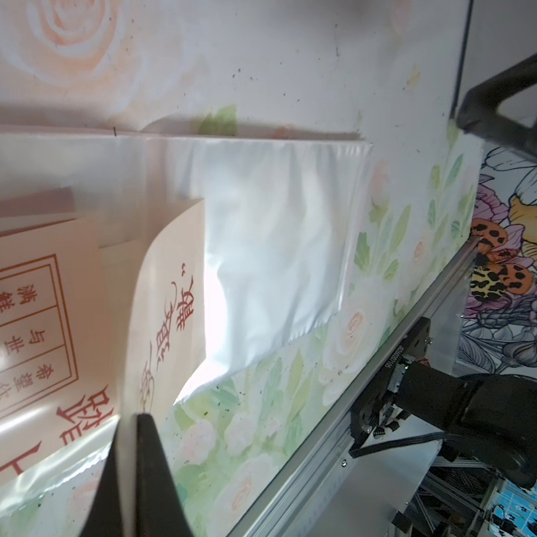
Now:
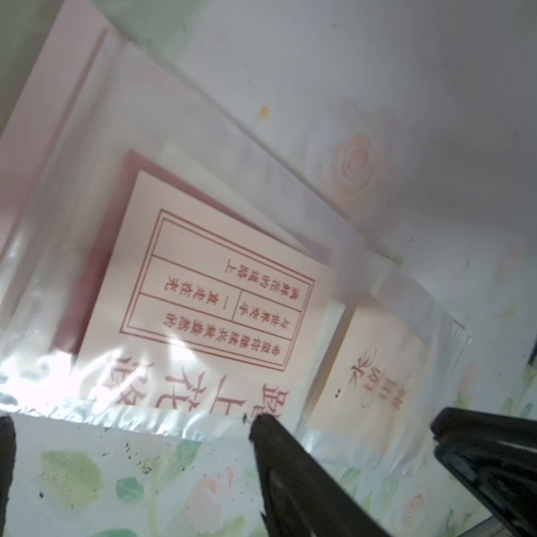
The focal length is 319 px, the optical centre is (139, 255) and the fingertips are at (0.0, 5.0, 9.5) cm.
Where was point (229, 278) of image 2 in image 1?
out of view
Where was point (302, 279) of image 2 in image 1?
[28, 268]
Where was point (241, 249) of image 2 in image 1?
out of view
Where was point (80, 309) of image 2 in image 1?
out of view
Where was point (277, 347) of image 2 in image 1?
[45, 367]
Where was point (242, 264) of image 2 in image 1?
out of view
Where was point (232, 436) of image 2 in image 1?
[62, 467]
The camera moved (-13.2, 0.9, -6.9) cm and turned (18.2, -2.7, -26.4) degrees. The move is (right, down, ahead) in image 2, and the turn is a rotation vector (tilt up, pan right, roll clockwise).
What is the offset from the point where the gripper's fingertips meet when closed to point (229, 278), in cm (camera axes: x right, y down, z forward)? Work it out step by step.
Match in image 1: out of view, so can't triangulate
Depth ≈ 15.7 cm
Right of the camera = (x - centre x) × depth / focal length = (229 - 139) × 15.7 / 319 = 4.4 cm
Down from the camera = (y - centre y) × depth / focal length = (278 - 255) × 15.7 / 319 = 1.1 cm
Offset = (right, down, depth) - fingertips = (4.4, 1.1, 15.7) - (0.0, 5.0, 9.5) = (4.4, -3.9, 6.2) cm
Between the fingers? no
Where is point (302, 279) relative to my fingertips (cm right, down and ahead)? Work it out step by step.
Match in image 1: (28, 268)
Lens distortion: small
With the camera's turn undone = (28, 268) rotated by (-18.2, 2.7, 26.4) degrees = (23, 319)
Parallax in x = 23 - 302 = -279 px
Pixels from centre = 23 - 139 = -116 px
Depth = (focal length × move right - pixels from centre × move ahead) / parallax = (319 × (-13.2) - (-116) × (-6.9)) / (-279) = (-4210.8 - 800.4) / (-279) = -5011.2 / (-279) = 18.0 cm
Right of the camera = (x - centre x) × depth / focal length = (302 - 139) × 18.0 / 319 = 9.2 cm
Down from the camera = (y - centre y) × depth / focal length = (279 - 255) × 18.0 / 319 = 1.4 cm
Offset = (right, down, depth) - fingertips = (9.2, 1.4, 18.0) - (0.0, 5.0, 9.5) = (9.2, -3.6, 8.5) cm
Between the fingers? no
